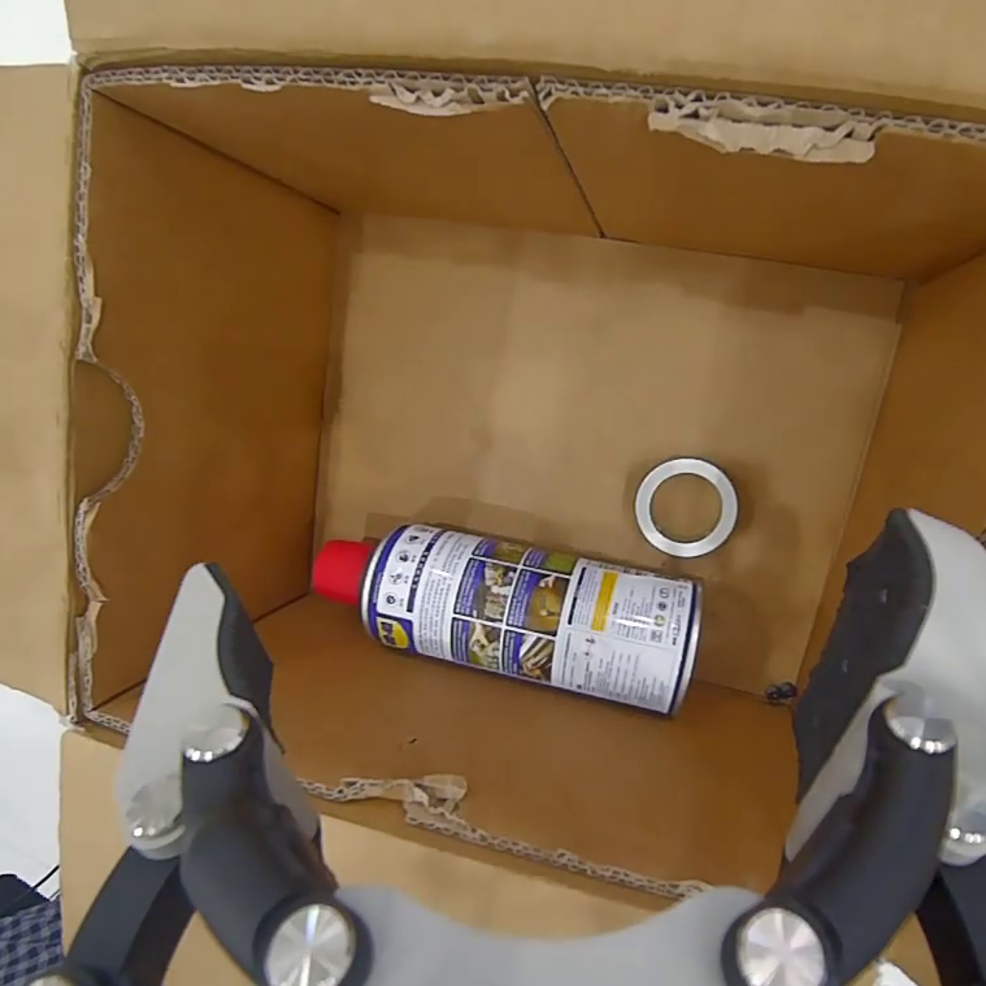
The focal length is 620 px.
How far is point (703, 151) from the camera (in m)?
0.174
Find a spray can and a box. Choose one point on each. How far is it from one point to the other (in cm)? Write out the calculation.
Spray can: pixel (544, 616), depth: about 27.8 cm
Box: pixel (486, 196), depth: about 25.8 cm
Gap in the image plane: about 18.0 cm
Depth gap = 27.8 - 25.8 = 2.0 cm
Distance = sqrt(gap in the image plane^2 + depth gap^2) = sqrt(18.0^2 + 2.0^2) = 18.1 cm
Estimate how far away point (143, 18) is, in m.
0.166
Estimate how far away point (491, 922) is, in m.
0.205
